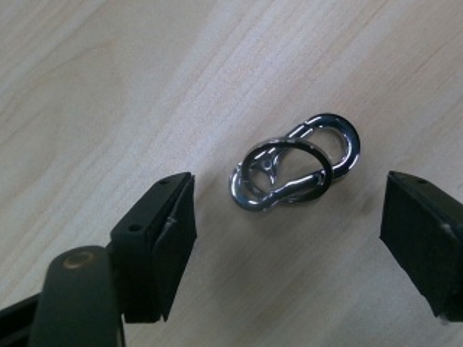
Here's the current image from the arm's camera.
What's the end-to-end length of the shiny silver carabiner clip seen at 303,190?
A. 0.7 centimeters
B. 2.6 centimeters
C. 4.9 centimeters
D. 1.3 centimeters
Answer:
C
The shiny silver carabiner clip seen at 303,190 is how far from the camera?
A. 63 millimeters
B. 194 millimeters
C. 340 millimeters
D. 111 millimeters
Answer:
D
